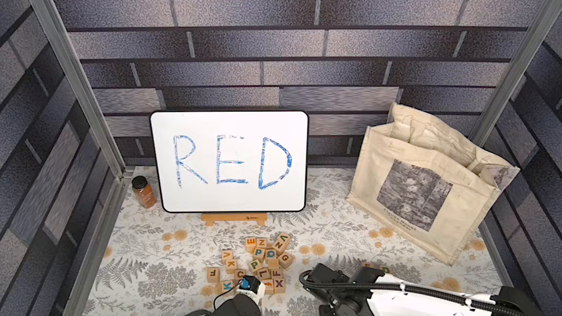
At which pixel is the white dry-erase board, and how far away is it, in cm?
(209, 161), 98.4 cm
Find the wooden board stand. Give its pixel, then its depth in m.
(261, 218), 1.058 m
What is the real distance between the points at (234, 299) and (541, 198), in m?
0.823
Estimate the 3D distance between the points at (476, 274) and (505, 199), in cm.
24.3
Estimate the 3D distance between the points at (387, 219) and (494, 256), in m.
0.342
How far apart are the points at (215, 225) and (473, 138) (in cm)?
87.1
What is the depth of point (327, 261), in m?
1.008
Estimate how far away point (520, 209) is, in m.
0.987
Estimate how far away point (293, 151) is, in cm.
97.2
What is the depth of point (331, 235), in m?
1.062
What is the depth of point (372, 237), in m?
1.065
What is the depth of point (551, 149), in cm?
86.8
